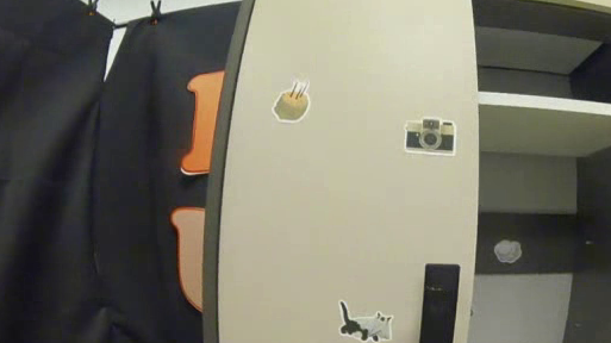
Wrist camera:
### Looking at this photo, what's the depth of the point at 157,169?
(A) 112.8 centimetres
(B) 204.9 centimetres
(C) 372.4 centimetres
A

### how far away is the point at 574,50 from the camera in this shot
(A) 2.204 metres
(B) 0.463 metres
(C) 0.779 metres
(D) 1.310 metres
B

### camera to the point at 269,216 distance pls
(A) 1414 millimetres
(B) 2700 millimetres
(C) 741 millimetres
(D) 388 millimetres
D

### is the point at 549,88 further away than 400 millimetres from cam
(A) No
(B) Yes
B

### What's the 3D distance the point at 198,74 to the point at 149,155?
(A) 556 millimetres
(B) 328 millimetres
B

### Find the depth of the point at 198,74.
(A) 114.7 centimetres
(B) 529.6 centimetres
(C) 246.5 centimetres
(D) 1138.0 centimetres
A

